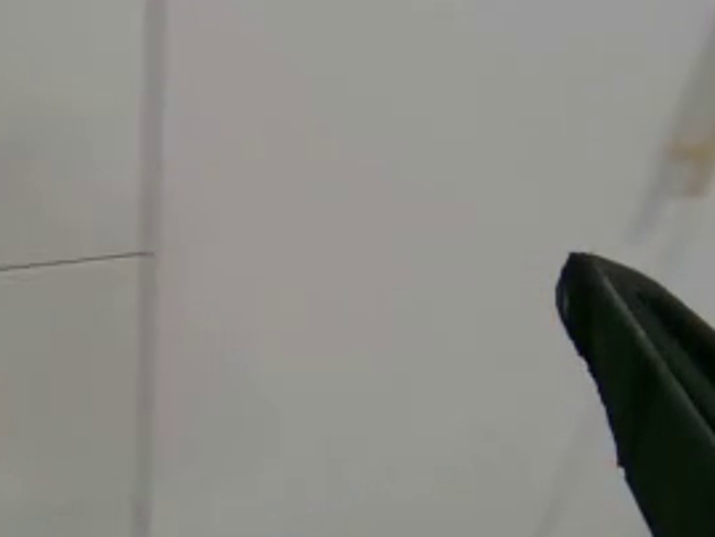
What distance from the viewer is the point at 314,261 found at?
540 millimetres

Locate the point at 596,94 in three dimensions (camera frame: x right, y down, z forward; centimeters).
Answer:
(13.8, -10.4, 56.1)

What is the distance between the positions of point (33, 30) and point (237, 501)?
0.384 m

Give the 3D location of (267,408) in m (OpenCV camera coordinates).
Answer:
(-0.064, 0.097, 0.593)

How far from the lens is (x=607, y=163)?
60.1cm

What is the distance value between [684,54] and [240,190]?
28.4 centimetres

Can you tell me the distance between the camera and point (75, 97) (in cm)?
41.4

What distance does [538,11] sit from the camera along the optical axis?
503mm

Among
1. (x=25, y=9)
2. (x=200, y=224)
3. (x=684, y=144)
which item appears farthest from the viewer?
(x=684, y=144)

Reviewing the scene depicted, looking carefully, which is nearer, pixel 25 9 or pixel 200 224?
pixel 25 9

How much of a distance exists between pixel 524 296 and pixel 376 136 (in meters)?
0.195

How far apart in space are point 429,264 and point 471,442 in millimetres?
199

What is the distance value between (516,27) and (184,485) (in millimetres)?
367

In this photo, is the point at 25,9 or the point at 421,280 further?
the point at 421,280

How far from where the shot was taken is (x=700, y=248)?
69.8cm

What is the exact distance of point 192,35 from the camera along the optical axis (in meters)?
0.424

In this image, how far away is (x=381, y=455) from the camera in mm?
675

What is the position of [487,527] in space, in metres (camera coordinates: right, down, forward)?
(0.110, 0.231, 0.798)

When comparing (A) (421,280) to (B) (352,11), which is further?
(A) (421,280)

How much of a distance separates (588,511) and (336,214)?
478 millimetres

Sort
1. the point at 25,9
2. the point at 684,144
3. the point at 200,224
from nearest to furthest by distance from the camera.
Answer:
the point at 25,9
the point at 200,224
the point at 684,144

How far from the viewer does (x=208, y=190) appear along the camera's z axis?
1.570 feet

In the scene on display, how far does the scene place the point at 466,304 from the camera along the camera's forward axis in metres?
0.619
